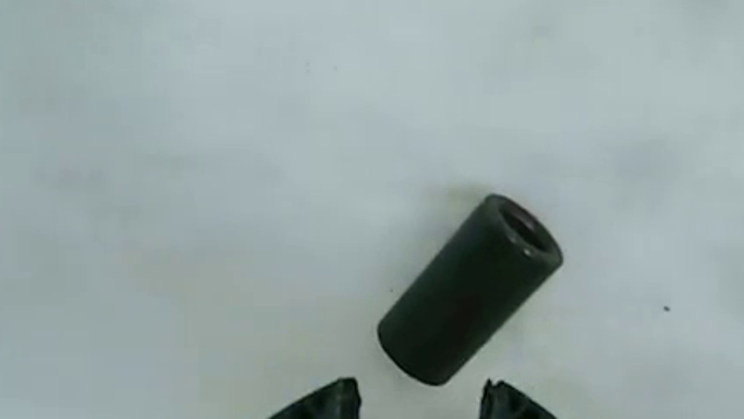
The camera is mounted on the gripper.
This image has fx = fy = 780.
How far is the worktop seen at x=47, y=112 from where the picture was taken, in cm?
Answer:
Around 17 cm.
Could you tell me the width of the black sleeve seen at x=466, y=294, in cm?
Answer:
2 cm
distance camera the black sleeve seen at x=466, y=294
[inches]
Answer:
Roughly 6 in from the viewpoint.
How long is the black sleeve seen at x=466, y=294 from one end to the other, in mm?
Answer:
I'd put the black sleeve seen at x=466, y=294 at 42 mm.
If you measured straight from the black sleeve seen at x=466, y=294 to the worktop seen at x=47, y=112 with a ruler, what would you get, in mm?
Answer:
101 mm or so.
